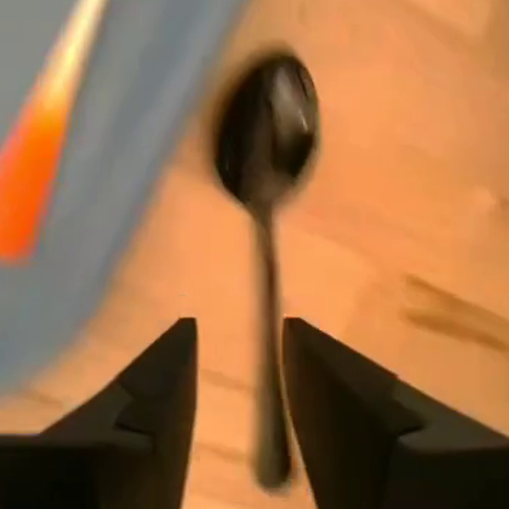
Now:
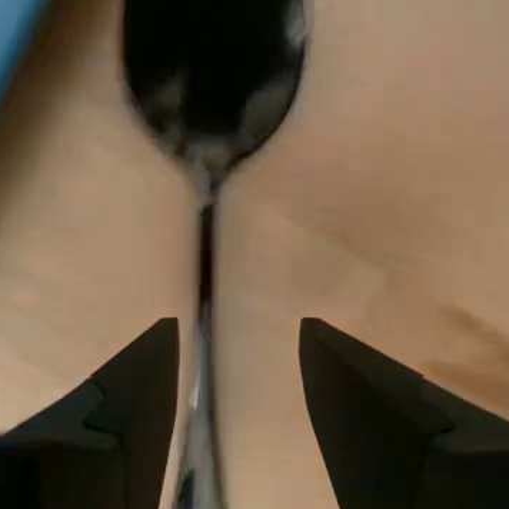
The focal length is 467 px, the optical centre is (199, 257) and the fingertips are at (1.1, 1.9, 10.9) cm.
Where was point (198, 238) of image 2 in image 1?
[261, 254]
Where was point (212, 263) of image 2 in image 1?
[274, 271]
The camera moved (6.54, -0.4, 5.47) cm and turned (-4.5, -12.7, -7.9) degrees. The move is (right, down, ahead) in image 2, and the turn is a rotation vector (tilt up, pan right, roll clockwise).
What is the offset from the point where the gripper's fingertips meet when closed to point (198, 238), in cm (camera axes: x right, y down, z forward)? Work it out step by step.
Same point in image 1: (261, 254)
Lens distortion: small
With the camera's turn undone = (261, 254) rotated by (4.5, 12.7, 7.9) degrees = (374, 233)
Shift in x = 374 - 198 = 176 px
Pixels from centre = 374 - 199 = 175 px
Depth = (focal length * move right - pixels from centre * move ahead) / shift = (467 * 6.54 - 175 * 5.47) / 176 = (3054.18 - 957.25) / 176 = 2096.93 / 176 = 11.9 cm
Right of the camera = (x - centre x) * depth / focal length = (198 - 199) * 11.9 / 467 = 0.0 cm
Down from the camera = (y - centre y) * depth / focal length = (238 - 257) * 11.9 / 467 = -0.5 cm
Offset = (right, down, depth) - fingertips = (0.0, -0.5, 11.9) - (1.1, 1.9, 10.9) = (-1.1, -2.4, 1.0) cm
Between the fingers? no
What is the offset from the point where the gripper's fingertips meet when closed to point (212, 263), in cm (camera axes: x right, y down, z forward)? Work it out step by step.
Same point in image 1: (274, 271)
Lens distortion: small
With the camera's turn undone = (274, 271) rotated by (4.5, 12.7, 7.9) degrees = (385, 252)
Shift in x = 385 - 212 = 173 px
Pixels from centre = 385 - 199 = 186 px
Depth = (focal length * move right - pixels from centre * move ahead) / shift = (467 * 6.54 - 186 * 5.47) / 173 = (3054.18 - 1017.42) / 173 = 2036.76 / 173 = 11.8 cm
Right of the camera = (x - centre x) * depth / focal length = (212 - 199) * 11.8 / 467 = 0.3 cm
Down from the camera = (y - centre y) * depth / focal length = (263 - 257) * 11.8 / 467 = 0.2 cm
Offset = (right, down, depth) - fingertips = (0.3, 0.2, 11.8) - (1.1, 1.9, 10.9) = (-0.8, -1.7, 0.9) cm
Between the fingers? maybe
